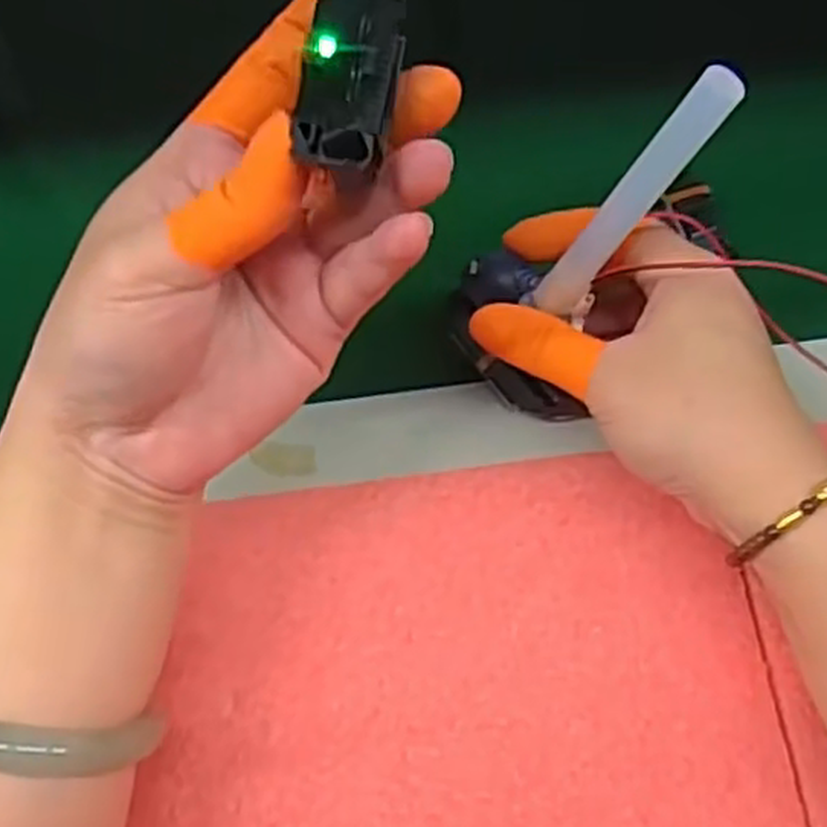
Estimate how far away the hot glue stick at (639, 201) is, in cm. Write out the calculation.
Edges: (735, 71), (545, 311)
Real size ≈ 8.7 cm
Apparent size = √((735 - 545)² + (311 - 71)²) = 306 px
Focal length ≈ 960 px
Distance from the camera = focal length × real size / apparent size = 960 × 8.7 / 306 = 27.3 cm
